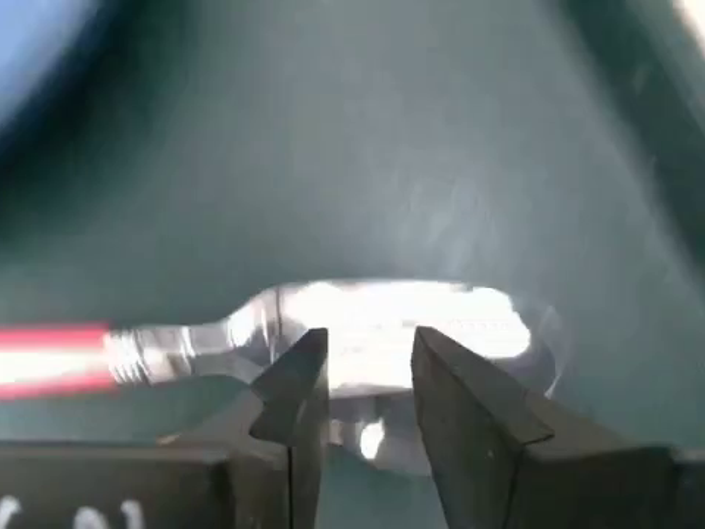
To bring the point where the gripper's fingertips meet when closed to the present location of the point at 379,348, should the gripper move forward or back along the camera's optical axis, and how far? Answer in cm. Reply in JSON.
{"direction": "forward", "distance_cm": 2.5}

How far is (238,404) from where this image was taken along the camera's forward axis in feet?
0.222

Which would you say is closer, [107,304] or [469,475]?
[469,475]

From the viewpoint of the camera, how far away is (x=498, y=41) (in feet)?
0.514

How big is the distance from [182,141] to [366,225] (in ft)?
0.222

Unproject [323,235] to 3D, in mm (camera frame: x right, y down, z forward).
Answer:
(-9, -9, 149)

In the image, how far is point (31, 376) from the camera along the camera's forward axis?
13.8 centimetres

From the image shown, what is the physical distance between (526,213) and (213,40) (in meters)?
0.119

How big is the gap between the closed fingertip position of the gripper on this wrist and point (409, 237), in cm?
5.0

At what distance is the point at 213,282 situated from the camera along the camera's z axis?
0.148 m

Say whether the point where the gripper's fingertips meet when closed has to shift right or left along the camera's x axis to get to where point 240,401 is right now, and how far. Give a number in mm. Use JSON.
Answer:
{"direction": "left", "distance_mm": 21}

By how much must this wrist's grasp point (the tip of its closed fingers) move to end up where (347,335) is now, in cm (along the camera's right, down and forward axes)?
(-0.6, 0.1, 2.5)

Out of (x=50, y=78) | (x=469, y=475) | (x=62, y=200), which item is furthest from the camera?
(x=62, y=200)

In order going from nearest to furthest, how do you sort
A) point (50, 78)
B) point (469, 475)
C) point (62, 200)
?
point (469, 475) < point (50, 78) < point (62, 200)

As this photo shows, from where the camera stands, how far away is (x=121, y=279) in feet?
0.487

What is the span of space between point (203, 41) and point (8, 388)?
0.129m

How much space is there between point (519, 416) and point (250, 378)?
0.299ft

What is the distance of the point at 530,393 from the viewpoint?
0.073 m

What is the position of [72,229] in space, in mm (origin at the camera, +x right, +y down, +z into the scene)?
(-93, -11, 151)

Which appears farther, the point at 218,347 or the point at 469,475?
the point at 218,347

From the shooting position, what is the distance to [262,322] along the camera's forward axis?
135 millimetres

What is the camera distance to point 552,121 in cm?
15.2

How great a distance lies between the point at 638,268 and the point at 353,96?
10.3 cm

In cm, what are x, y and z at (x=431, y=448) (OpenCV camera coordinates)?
(1.5, 3.5, 9.1)

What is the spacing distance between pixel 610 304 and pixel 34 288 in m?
0.181

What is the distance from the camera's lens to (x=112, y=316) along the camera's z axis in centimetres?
14.7

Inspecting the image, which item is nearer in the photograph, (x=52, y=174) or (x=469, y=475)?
(x=469, y=475)
